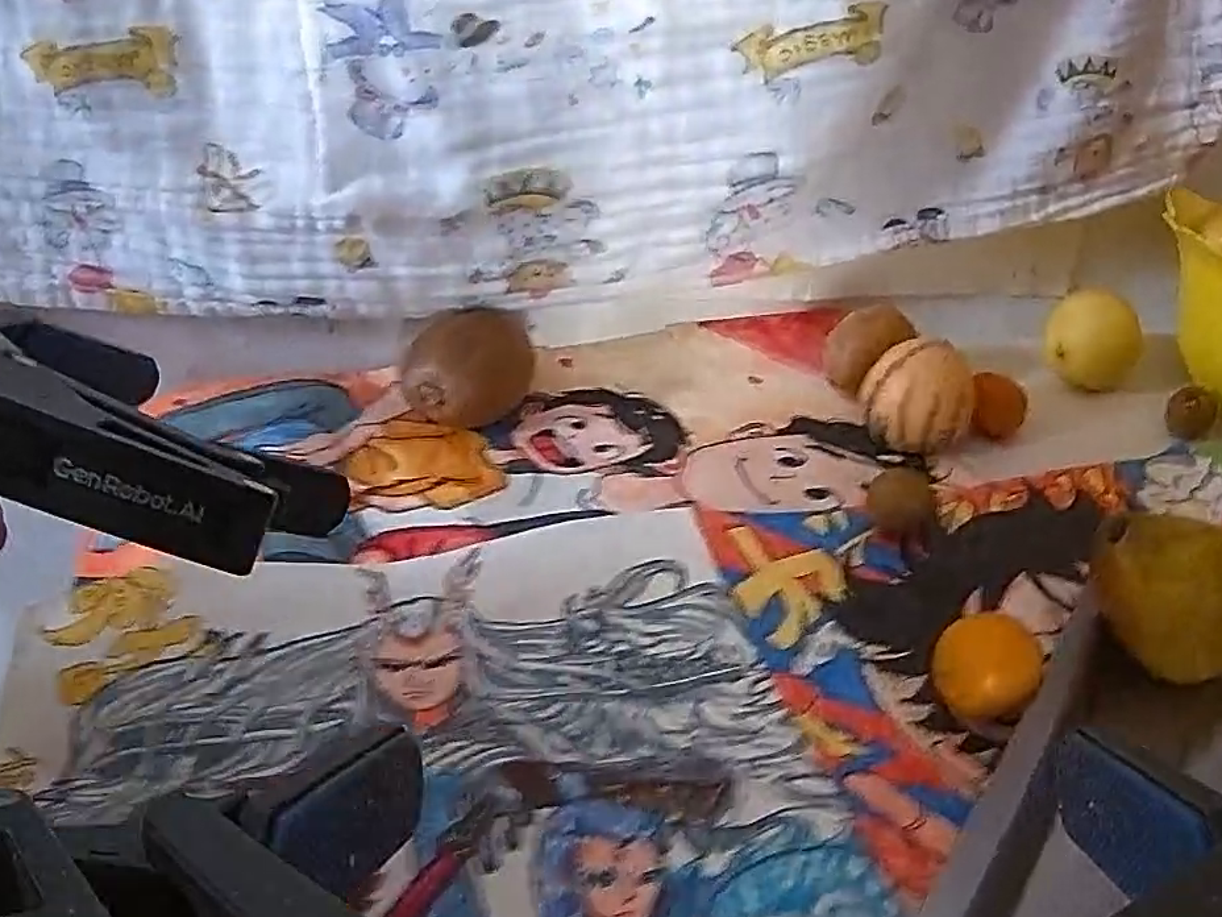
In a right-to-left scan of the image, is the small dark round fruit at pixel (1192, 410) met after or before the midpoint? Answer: before
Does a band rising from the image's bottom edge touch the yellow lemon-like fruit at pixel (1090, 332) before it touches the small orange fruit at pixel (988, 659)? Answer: no
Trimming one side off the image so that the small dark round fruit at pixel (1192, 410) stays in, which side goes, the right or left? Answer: left
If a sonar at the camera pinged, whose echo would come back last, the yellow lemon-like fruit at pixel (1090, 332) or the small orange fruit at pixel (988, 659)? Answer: the yellow lemon-like fruit
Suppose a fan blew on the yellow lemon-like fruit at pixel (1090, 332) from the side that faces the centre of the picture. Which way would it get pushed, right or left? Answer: right
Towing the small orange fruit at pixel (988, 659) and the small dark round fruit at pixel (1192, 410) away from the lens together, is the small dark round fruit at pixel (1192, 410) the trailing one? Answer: no
